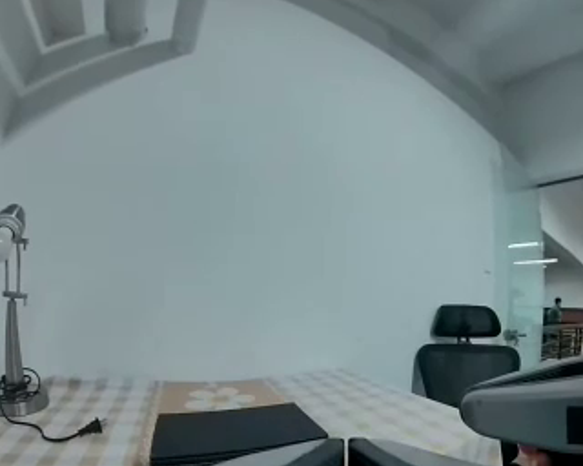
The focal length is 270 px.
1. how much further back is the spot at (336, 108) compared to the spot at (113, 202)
0.40 m
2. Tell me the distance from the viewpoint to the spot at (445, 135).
1.52 m
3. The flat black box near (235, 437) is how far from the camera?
0.26 m
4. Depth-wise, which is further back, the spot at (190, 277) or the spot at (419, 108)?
The spot at (419, 108)
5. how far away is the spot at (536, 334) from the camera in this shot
1.62 m
